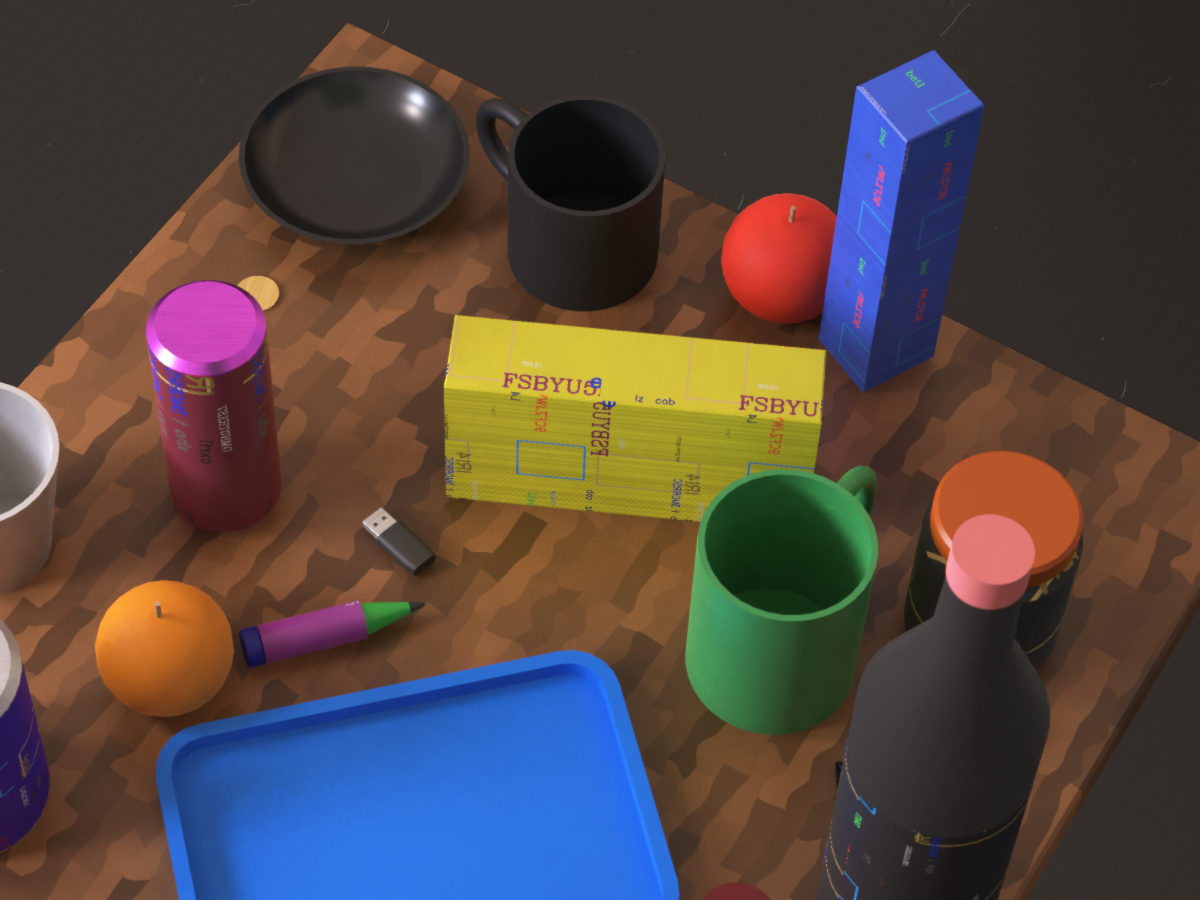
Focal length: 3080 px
- depth at the can near x=215, y=404: 137 cm
- depth at the mug near x=783, y=570: 143 cm
- depth at the box near x=899, y=218: 141 cm
- depth at pixel x=795, y=568: 143 cm
